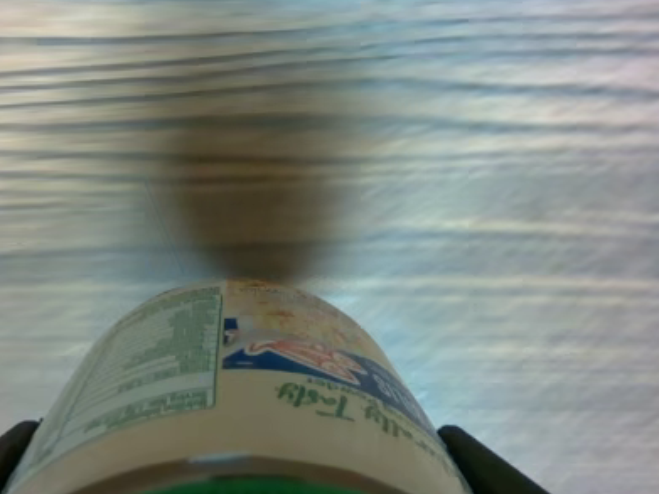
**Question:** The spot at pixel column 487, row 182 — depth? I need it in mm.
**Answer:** 153 millimeters

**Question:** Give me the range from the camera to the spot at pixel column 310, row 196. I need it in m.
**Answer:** 0.151 meters

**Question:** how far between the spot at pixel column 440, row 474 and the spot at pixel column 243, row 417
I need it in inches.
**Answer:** 1.1 inches

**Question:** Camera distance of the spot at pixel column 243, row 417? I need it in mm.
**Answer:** 65 millimeters

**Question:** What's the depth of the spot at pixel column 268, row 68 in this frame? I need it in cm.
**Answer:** 14.0 centimeters

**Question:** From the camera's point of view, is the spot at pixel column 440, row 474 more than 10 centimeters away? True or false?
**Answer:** false

